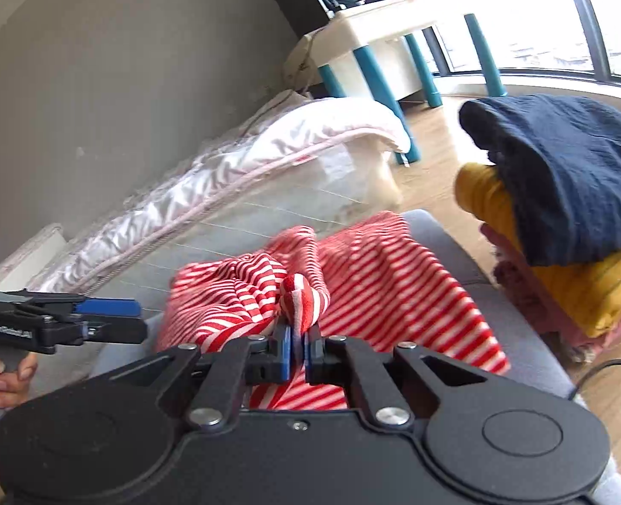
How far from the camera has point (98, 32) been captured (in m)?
1.538

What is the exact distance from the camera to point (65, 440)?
1.50 inches

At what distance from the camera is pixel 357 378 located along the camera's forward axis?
0.073 m

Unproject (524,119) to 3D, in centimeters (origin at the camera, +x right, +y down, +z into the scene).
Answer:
(16.0, -9.7, 18.2)

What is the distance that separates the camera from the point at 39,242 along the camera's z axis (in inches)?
71.01

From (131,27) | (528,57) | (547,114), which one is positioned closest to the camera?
(547,114)

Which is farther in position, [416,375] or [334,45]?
[334,45]

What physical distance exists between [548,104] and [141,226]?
58.0 centimetres

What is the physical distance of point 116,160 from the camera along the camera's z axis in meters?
2.080

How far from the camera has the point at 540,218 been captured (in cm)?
16.7

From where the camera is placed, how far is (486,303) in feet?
0.642

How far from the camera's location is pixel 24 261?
5.056 feet

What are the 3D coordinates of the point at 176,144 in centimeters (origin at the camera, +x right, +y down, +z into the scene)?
(-100.0, -81.0, 213.4)

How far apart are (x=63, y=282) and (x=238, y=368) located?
66.8 cm

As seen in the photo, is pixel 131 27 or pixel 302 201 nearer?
pixel 302 201

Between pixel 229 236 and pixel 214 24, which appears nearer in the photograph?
pixel 229 236

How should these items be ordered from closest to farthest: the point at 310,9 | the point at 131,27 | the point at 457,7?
1. the point at 457,7
2. the point at 310,9
3. the point at 131,27

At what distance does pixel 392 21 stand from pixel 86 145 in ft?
7.818

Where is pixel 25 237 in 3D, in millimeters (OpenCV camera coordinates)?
(-2649, -132, 2076)

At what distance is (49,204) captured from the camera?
204.7 centimetres

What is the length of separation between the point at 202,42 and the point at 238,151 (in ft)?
6.514

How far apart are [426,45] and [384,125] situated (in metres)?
1.250

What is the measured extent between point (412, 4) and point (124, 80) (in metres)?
2.104
